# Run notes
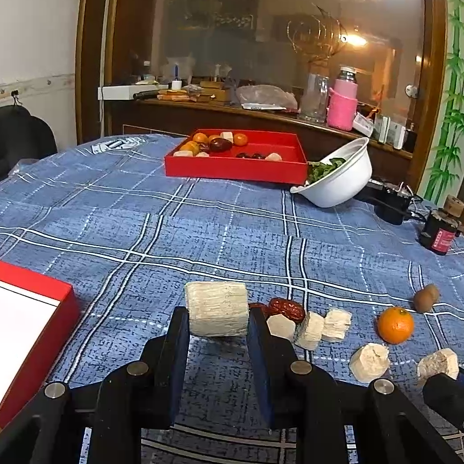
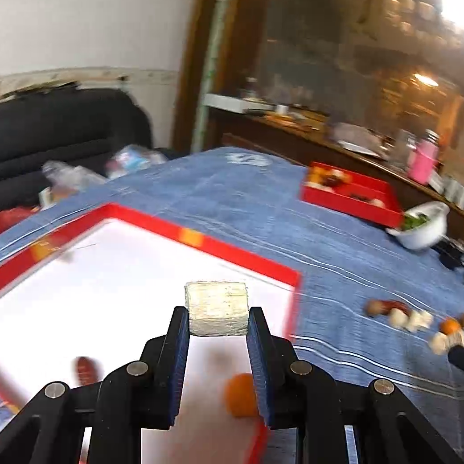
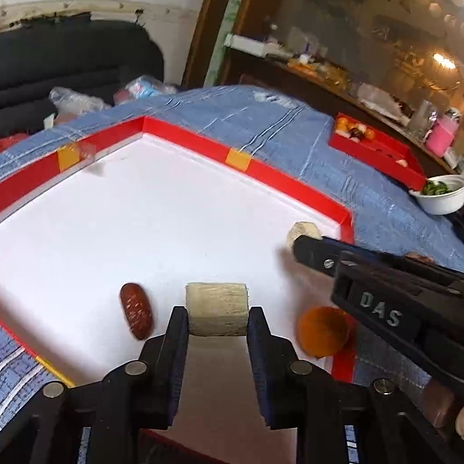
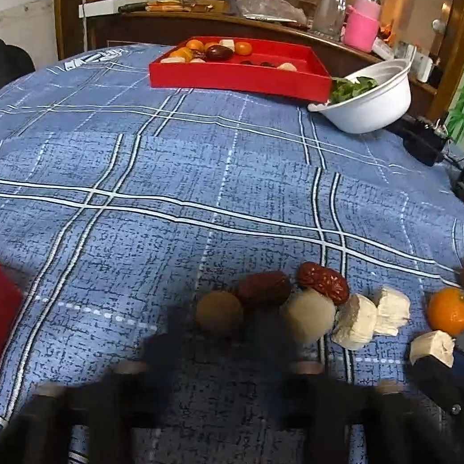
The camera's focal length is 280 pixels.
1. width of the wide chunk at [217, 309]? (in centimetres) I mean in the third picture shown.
about 3 centimetres
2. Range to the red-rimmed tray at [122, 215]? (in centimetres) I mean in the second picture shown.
about 35 centimetres
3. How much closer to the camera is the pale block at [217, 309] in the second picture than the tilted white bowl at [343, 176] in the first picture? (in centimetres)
21 centimetres
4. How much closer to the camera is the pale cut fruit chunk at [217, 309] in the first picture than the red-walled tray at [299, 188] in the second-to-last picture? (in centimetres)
17 centimetres
